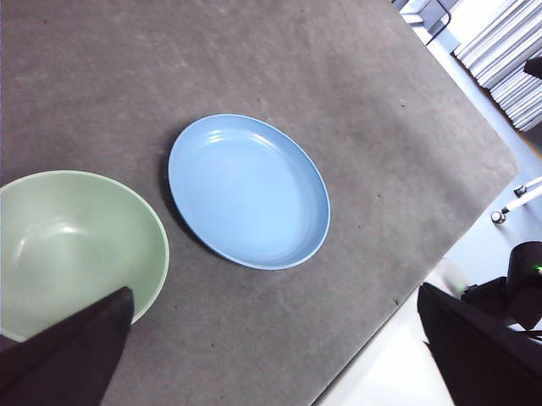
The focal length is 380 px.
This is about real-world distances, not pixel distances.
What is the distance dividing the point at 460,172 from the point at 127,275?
63.2cm

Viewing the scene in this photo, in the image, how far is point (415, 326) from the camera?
488 millimetres

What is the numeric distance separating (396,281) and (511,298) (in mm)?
134

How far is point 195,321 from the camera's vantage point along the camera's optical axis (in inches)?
13.85

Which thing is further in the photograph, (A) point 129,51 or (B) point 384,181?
(B) point 384,181

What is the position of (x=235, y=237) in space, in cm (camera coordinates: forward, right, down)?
(40.8, -4.4, 3.6)

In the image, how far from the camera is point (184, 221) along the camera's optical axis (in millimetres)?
378

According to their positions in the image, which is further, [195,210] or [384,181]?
[384,181]

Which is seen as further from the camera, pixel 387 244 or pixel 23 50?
pixel 387 244

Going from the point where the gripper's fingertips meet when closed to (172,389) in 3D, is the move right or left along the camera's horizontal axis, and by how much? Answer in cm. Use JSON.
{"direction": "left", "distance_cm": 8.7}

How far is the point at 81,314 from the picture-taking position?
0.102 m

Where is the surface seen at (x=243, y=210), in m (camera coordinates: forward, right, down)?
(0.432, -0.038, 0.008)

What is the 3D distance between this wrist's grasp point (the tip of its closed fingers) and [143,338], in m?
0.247

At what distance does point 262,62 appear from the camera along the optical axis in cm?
59.3

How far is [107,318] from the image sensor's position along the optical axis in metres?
0.106

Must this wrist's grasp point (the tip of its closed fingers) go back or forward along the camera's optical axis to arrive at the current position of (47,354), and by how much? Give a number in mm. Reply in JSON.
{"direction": "back", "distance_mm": 40}

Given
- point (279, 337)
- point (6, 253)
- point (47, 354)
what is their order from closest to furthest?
point (47, 354) < point (6, 253) < point (279, 337)

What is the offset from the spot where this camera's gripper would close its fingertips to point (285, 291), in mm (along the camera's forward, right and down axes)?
(293, 8, 66)

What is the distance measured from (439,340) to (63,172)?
302 mm

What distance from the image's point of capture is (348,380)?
15.99 inches

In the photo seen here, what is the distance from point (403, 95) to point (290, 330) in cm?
56.4

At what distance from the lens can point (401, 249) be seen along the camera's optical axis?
0.545 m

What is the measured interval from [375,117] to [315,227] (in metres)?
0.310

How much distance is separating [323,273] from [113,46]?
369 millimetres

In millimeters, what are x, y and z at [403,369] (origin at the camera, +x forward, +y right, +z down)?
(447, 146, 192)

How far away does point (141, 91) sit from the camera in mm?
449

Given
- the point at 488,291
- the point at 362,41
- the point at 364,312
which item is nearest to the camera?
the point at 364,312
